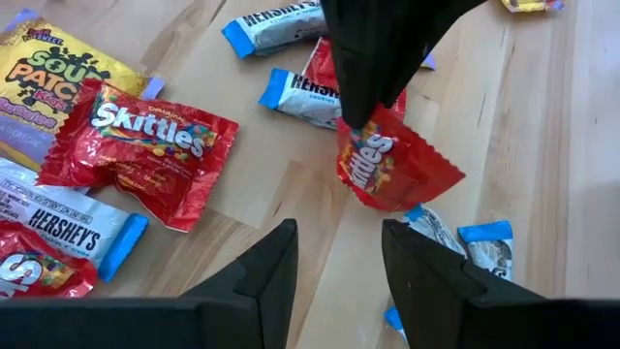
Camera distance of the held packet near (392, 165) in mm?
144
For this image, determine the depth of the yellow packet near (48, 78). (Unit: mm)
160
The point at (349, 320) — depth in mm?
177
